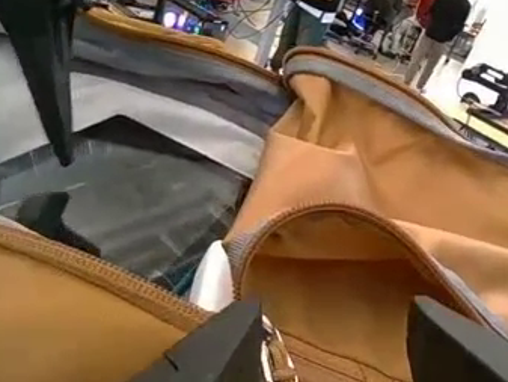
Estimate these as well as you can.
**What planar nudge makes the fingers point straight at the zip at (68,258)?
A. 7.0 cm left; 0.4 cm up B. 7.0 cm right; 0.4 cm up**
A. 7.0 cm left; 0.4 cm up

